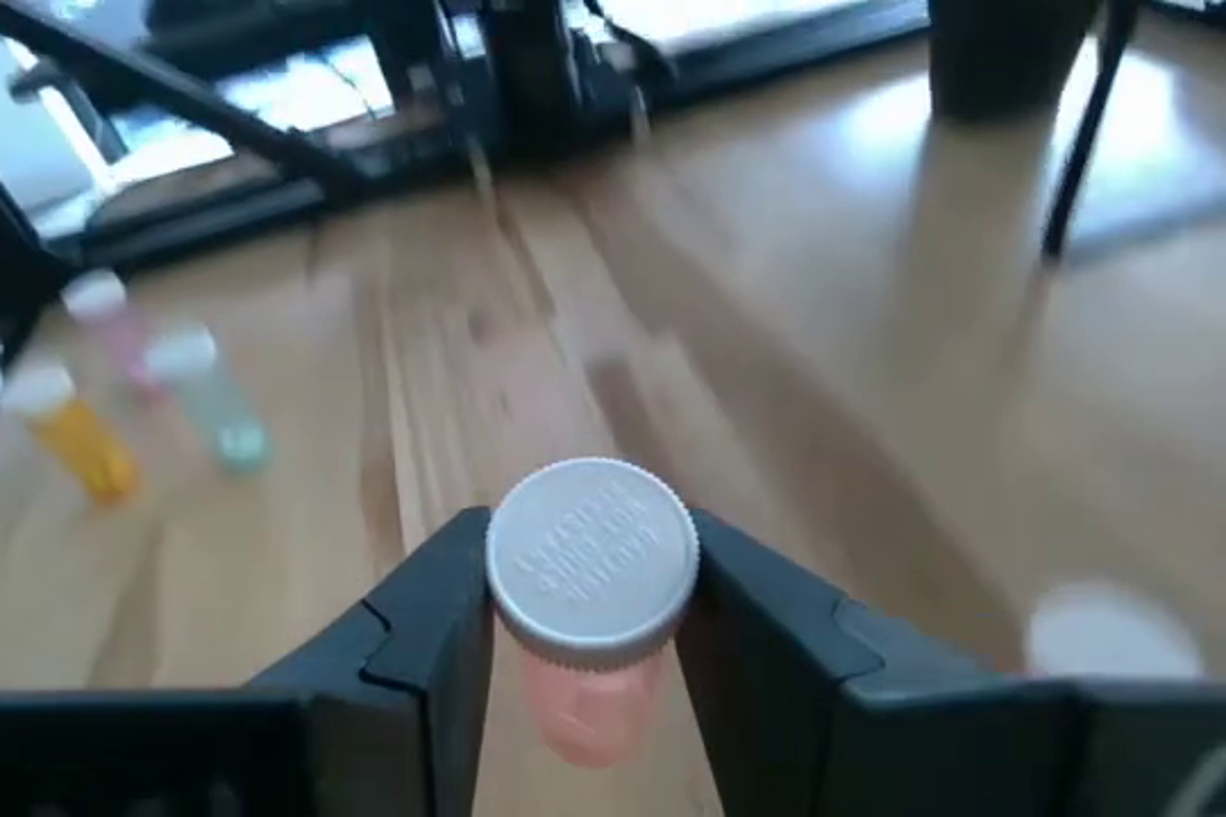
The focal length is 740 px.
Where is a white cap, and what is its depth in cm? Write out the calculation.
Location: (593, 557)
Edges: (592, 457), (592, 675)
Apparent span = 675 - 457 = 218 px
True span ≈ 2.7 cm
Distance = focal length * true span / apparent span = 740 * 2.7 / 218 = 9.2 cm
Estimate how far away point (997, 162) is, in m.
0.379
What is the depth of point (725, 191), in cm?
41.6
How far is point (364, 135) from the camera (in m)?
0.563
